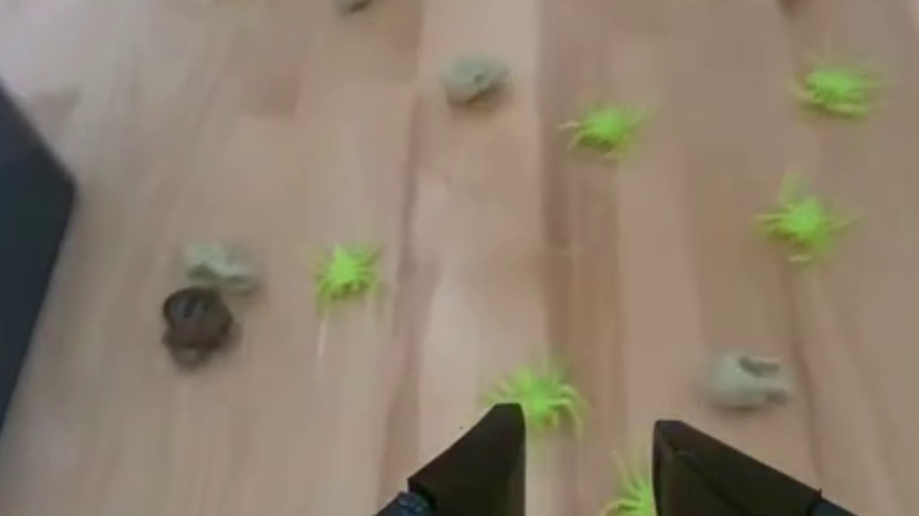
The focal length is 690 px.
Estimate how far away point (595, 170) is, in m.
0.235
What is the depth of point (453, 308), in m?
0.215
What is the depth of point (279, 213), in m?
0.240
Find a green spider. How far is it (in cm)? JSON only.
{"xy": [803, 224], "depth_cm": 21.5}
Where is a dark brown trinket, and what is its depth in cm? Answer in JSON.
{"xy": [200, 321], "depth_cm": 20.6}
